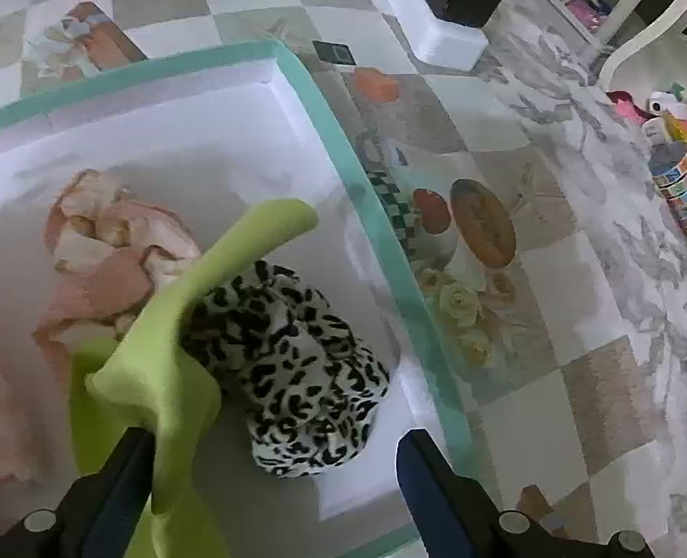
From the lens, the spot at (75, 501) is about 0.07 metres away.
How much farther the spot at (323, 271) is than the spot at (158, 248) from the camera: 0.05 metres.
The distance between the lens and the spot at (82, 133) is 0.18 metres.
The spot at (454, 335) and the spot at (381, 353) sit about 0.04 metres from each other.
Of the spot at (209, 6) and the spot at (381, 353), the one sitting further away is the spot at (209, 6).
In this image, the depth of the spot at (454, 335) is roughly 0.21 metres.
